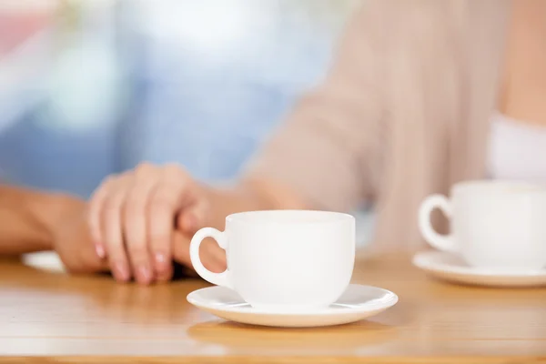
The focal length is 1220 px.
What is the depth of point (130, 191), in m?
1.06
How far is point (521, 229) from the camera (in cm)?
98.6
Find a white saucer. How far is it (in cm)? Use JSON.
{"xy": [326, 316], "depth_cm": 80.2}
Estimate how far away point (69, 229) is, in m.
1.14
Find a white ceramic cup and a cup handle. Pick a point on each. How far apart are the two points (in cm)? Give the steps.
White ceramic cup: at (284, 257), depth ≈ 82.4 cm
Cup handle: at (197, 259), depth ≈ 88.0 cm
Difference across the image ≈ 6.2 cm
Depth difference = 88.0 - 82.4 = 5.6 cm
Total distance = √(difference across the image² + depth difference²) = √(6.2² + 5.6²) = 8.4 cm
